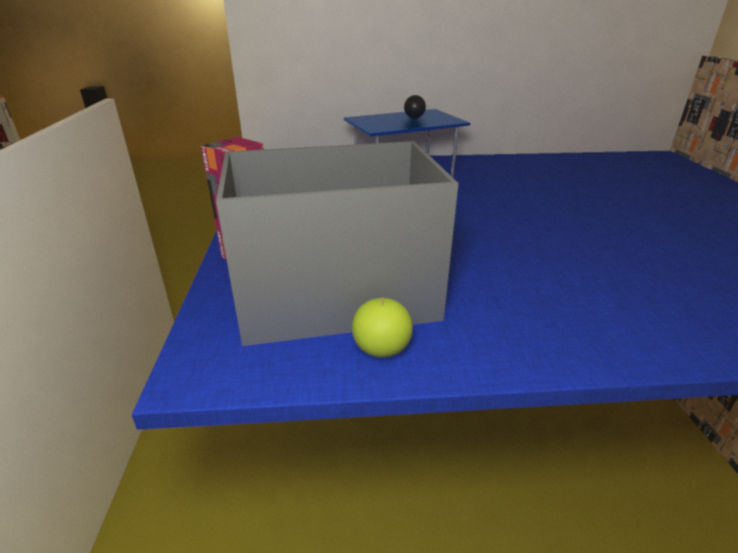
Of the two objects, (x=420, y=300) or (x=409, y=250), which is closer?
(x=409, y=250)

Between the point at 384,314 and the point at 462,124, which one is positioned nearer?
the point at 384,314

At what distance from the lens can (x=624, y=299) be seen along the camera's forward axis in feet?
2.51

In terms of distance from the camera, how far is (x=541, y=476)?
49.69 inches

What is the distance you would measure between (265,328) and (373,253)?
18.5 centimetres

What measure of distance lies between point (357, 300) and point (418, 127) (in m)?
0.62

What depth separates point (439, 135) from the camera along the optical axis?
140.0 cm

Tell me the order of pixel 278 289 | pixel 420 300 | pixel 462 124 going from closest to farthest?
pixel 278 289 < pixel 420 300 < pixel 462 124

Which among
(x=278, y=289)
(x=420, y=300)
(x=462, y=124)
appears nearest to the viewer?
(x=278, y=289)

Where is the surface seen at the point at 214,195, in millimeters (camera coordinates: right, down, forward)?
(-267, -140, 806)

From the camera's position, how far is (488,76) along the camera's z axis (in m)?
1.32

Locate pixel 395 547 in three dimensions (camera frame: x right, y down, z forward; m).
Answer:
(0.062, 0.641, 1.102)

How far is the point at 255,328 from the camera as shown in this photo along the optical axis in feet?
2.13

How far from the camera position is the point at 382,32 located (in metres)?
1.24

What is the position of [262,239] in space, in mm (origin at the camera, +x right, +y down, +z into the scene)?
(-133, -47, 582)

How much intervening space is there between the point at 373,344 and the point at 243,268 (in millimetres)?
193

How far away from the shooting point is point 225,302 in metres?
0.75

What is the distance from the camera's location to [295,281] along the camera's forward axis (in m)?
0.62

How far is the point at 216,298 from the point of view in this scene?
0.76m

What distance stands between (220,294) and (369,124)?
60.0cm

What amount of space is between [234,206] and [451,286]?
399 mm

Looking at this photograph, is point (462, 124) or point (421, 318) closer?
point (421, 318)

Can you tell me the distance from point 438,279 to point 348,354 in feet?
0.55
